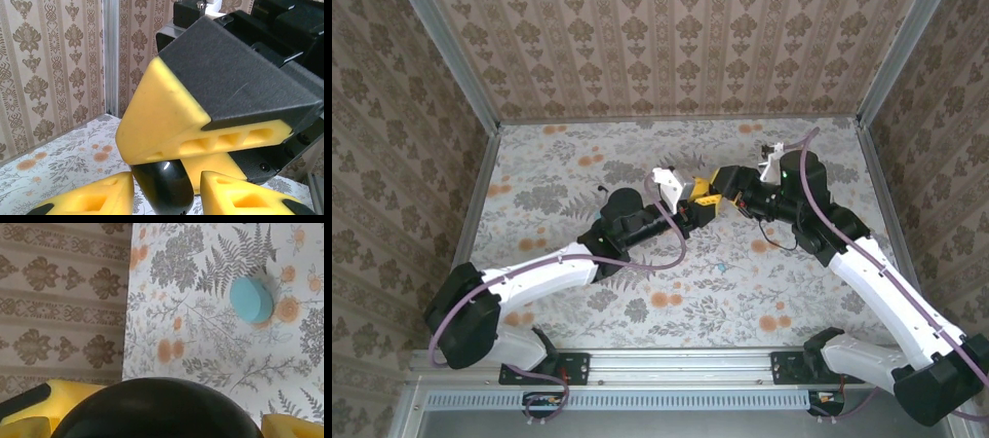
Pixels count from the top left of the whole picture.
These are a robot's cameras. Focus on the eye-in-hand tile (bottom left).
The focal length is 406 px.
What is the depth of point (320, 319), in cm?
40.6
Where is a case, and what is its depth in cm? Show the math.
Position in the image: (252, 301)
Edge pixels: (240, 277), (263, 323)
Apparent span = √((263 − 240)² + (323 − 277)²) = 51 px
Actual span ≈ 5.9 cm
Distance = focal length × actual span ÷ apparent span = 406 × 5.9 ÷ 51 = 47.0 cm
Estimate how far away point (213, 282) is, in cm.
56.6
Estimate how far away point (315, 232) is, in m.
0.426
